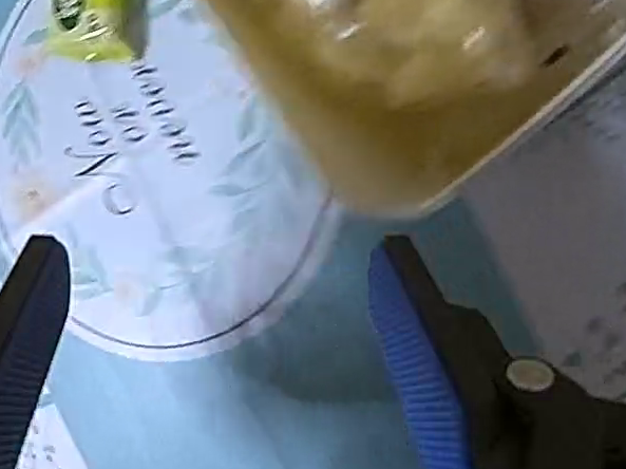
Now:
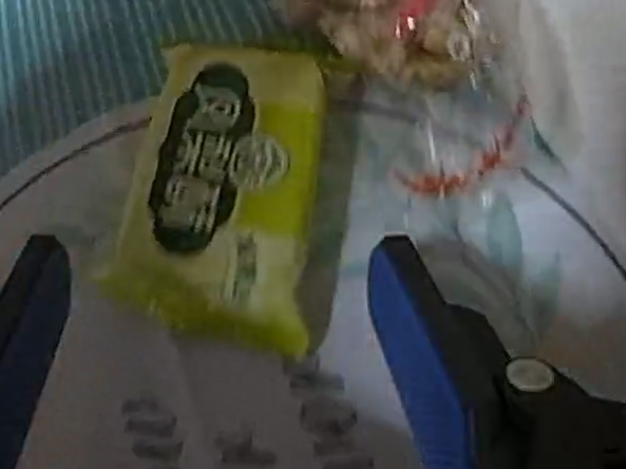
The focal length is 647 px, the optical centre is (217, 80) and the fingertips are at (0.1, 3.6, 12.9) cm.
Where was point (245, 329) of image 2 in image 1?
[108, 54]
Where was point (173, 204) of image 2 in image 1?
[64, 7]
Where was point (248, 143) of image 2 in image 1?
out of view
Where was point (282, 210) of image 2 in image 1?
out of view
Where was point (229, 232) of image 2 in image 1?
[85, 13]
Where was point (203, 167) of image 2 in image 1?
out of view
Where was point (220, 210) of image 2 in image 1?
[81, 4]
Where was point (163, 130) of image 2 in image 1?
out of view
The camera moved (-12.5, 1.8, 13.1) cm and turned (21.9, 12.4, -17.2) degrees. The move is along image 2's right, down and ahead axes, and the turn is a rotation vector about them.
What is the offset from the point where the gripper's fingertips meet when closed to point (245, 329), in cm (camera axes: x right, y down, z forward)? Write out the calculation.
Same point in image 1: (108, 54)
Lens distortion: large, but it has little effect on this depth
Without the rotation = (108, 54) rotated by (-21.9, -12.4, 17.2) degrees = (-79, 255)
Disparity in x = -79 - 245 = -324 px
Pixels from centre = -79 - 217 = -296 px
Depth = (focal length · move right - pixels from centre · move ahead) / disparity = (647 · (-12.5) - (-296) · 13.1) / (-324) = (-8087.5 - (-3877.6)) / (-324) = -4209.9 / (-324) = 13.0 cm
Right of the camera ≈ 0.6 cm
Down from the camera ≈ 5.3 cm
Offset = (right, down, depth) - fingertips = (0.6, 5.3, 13.0) - (0.1, 3.6, 12.9) = (0.5, 1.7, 0.1) cm
Between the fingers? maybe
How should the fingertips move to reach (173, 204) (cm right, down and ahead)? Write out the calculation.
Same point in image 1: (64, 7)
Lens distortion: small
Without the rotation = (64, 7) rotated by (-21.9, -12.4, 17.2) degrees = (-105, 190)
Disparity in x = -105 - 173 = -278 px
Pixels from centre = -105 - 217 = -322 px
Depth = (focal length · move right - pixels from centre · move ahead) / disparity = (647 · (-12.5) - (-322) · 13.1) / (-278) = (-8087.5 - (-4218.2)) / (-278) = -3869.3 / (-278) = 13.9 cm
Right of the camera = (x - centre x) · depth / focal length = (173 - 217) · 13.9 / 647 = -0.9 cm
Down from the camera = (y - centre y) · depth / focal length = (204 - 80) · 13.9 / 647 = 2.7 cm
Offset = (right, down, depth) - fingertips = (-0.9, 2.7, 13.9) - (0.1, 3.6, 12.9) = (-1.0, -0.9, 1.0) cm
Between the fingers? maybe
